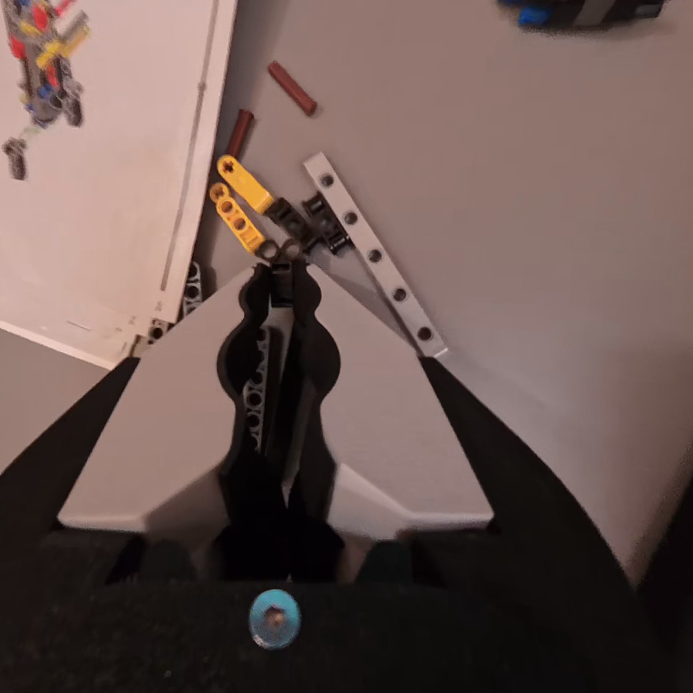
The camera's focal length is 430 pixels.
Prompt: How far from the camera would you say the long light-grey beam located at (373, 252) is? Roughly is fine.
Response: Depth: 16 cm.

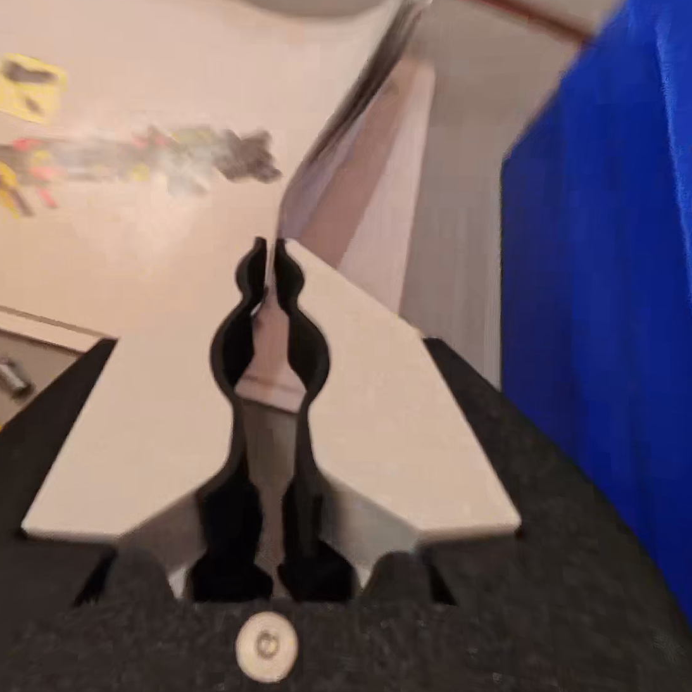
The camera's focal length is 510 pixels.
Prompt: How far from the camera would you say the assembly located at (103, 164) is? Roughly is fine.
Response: Depth: 20 cm.

